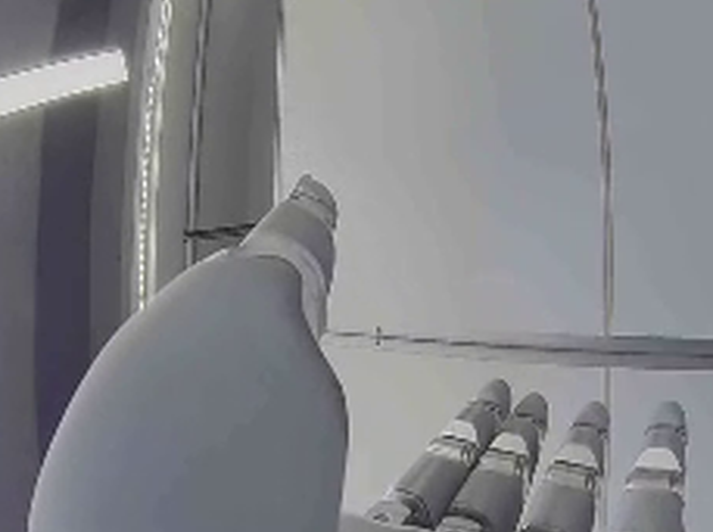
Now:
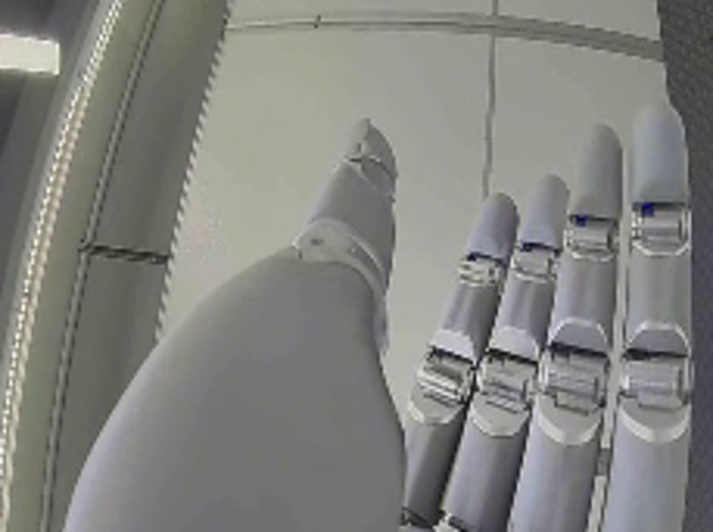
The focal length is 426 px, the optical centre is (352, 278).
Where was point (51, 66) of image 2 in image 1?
[120, 74]
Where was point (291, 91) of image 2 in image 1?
[368, 19]
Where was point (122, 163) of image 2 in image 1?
[210, 142]
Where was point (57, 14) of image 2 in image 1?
[114, 22]
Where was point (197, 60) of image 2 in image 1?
[263, 17]
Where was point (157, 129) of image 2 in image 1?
[237, 98]
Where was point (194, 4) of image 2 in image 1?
out of view
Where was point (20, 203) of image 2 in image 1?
[117, 215]
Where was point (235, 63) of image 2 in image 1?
[303, 8]
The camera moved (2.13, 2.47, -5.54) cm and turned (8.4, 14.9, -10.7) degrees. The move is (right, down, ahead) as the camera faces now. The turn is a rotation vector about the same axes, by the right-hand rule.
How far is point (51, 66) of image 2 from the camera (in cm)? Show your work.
In image 1: (120, 74)
Lens distortion: too large to triangulate
Depth ≈ 98.4 cm
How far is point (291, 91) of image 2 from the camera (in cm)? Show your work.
In image 1: (368, 19)
Lens distortion: too large to triangulate
Depth ≈ 98.2 cm
